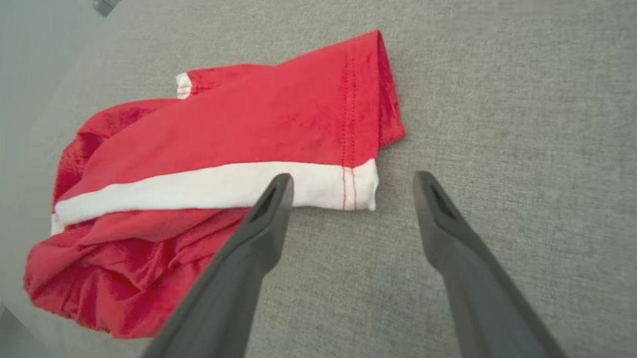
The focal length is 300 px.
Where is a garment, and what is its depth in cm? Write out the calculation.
Position in the image: (172, 162)
Edge pixels: (23, 282), (391, 72)
Size in the image = √((391 − 23)² + (282 − 72)²) = 424 px
Actual size ≈ 25.7 cm
Distance = focal length × actual size / size in the image = 300 × 25.7 / 424 = 18.2 cm
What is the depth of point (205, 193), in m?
0.153
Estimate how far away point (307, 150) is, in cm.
15.2
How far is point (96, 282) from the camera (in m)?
0.186
